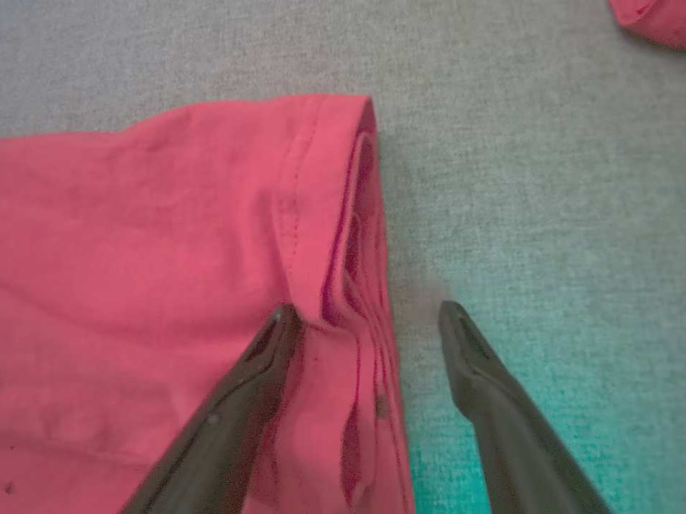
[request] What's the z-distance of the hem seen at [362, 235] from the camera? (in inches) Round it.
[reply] 4 inches
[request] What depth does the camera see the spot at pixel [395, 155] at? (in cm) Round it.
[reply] 11 centimeters
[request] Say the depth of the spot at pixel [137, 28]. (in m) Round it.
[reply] 0.15 meters
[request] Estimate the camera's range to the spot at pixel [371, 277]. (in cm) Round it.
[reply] 10 centimeters
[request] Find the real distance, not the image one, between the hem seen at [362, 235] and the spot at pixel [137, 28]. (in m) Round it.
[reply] 0.13 meters
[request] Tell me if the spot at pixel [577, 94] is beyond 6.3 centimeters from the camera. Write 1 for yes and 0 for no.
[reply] 1
